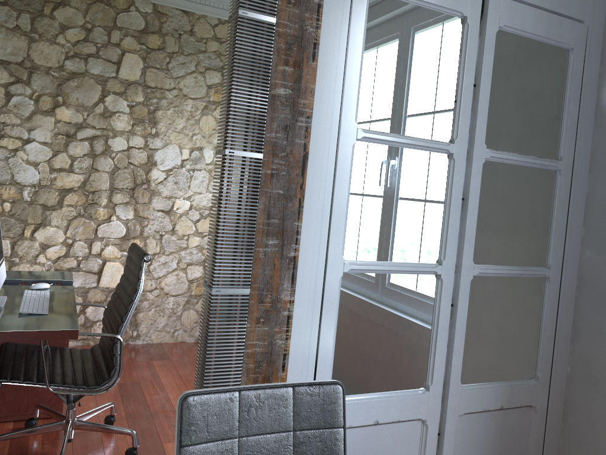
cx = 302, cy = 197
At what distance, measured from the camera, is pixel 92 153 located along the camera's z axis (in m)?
4.11

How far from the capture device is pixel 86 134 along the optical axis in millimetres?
4075

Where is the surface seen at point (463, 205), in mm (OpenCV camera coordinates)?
(585, 28, 1916)

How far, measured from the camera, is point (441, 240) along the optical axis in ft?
6.14

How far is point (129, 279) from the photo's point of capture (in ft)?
8.66

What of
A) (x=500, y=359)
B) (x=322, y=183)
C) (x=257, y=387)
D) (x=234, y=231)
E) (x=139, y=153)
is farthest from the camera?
(x=139, y=153)

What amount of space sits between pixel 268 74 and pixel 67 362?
189 centimetres

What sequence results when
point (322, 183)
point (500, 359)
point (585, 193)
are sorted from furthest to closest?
1. point (585, 193)
2. point (500, 359)
3. point (322, 183)

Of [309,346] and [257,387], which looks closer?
[257,387]

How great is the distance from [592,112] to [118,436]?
278 centimetres

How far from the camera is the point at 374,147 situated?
5.68 feet

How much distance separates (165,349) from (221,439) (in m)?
3.27

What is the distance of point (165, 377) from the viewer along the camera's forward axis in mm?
3671

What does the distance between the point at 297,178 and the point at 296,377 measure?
2.04 ft

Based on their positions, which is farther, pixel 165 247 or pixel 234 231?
pixel 165 247

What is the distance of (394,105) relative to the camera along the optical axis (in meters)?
1.76

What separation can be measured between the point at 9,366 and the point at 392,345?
173cm

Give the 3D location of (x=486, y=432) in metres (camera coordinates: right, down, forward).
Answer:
(0.71, 0.90, 2.02)

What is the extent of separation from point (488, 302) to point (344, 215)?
28.7 inches

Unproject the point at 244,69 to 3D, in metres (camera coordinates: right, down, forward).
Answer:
(-0.17, -0.37, 1.50)

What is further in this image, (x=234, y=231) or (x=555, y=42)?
(x=555, y=42)

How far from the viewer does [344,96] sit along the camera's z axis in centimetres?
166

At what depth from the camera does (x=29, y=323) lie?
85.8 inches
